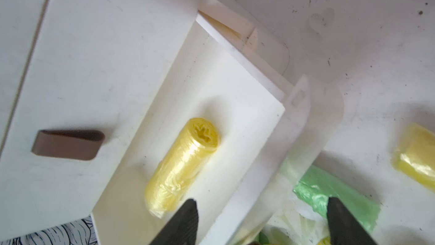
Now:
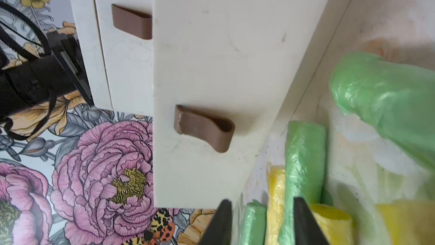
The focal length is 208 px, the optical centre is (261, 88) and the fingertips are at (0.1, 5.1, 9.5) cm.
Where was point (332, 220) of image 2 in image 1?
out of view
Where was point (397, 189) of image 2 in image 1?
[312, 228]
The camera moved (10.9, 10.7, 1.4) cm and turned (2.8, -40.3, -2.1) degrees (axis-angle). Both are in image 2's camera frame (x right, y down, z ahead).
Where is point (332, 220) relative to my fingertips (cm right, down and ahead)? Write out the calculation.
Same point in image 1: out of view, so can't triangulate
Depth by eye ≈ 14.6 cm
Right of the camera ≈ 5.0 cm
Down from the camera ≈ 8.6 cm
Offset = (right, down, depth) - fingertips = (5.0, 8.6, 14.6) - (0.1, 5.1, 9.5) = (4.9, 3.5, 5.1) cm
Is that point where the fingertips would close? no
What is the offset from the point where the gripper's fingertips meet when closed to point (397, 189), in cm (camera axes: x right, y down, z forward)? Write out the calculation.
Same point in image 1: (312, 228)
Lens distortion: small
With the camera's turn undone = (312, 228) rotated by (-2.8, 40.3, 2.1) degrees = (547, 351)
Parallax in y = 351 - 189 = 162 px
Pixels from centre = 351 - 88 = 263 px
Depth = (focal length × move down - pixels from centre × move ahead) / parallax = (208 × 10.7 - 263 × 1.4) / 162 = (2225.6 - 368.2) / 162 = 1857.4 / 162 = 11.5 cm
Right of the camera ≈ 7.5 cm
Down from the camera ≈ 5.2 cm
Offset = (right, down, depth) - fingertips = (7.5, 5.2, 11.5) - (0.1, 5.1, 9.5) = (7.4, 0.1, 2.0) cm
Is that point where the fingertips would close? no
